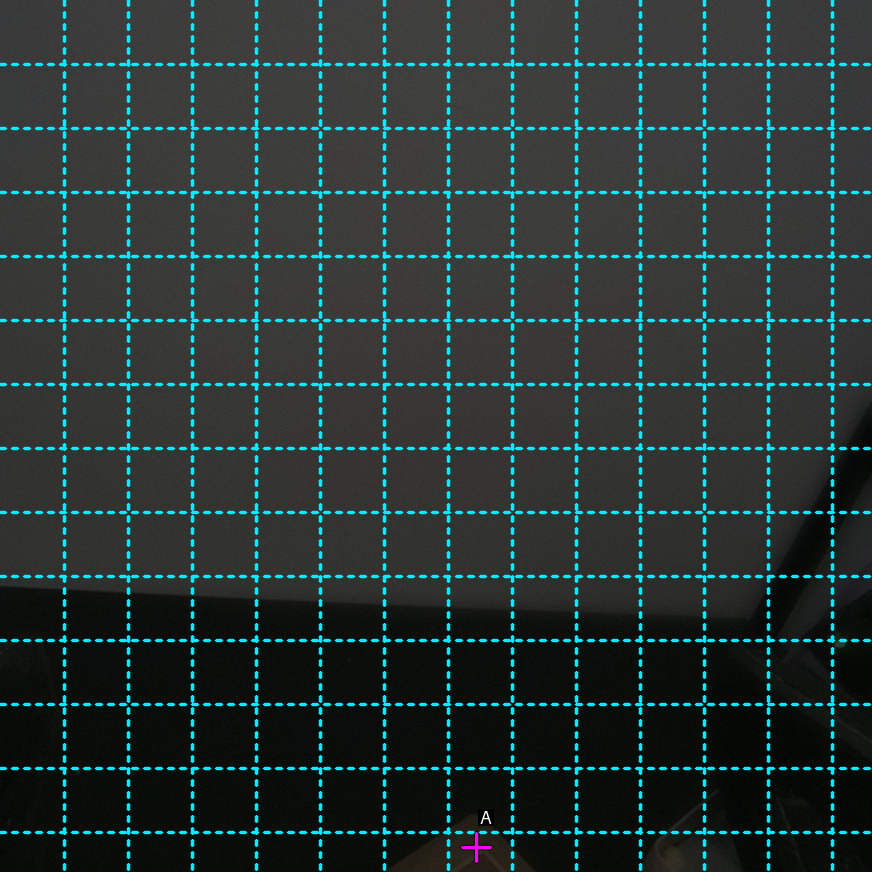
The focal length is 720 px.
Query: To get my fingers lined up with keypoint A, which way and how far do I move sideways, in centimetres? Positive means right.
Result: 6.1
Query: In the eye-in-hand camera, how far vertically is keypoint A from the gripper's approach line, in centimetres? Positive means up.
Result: -37.2
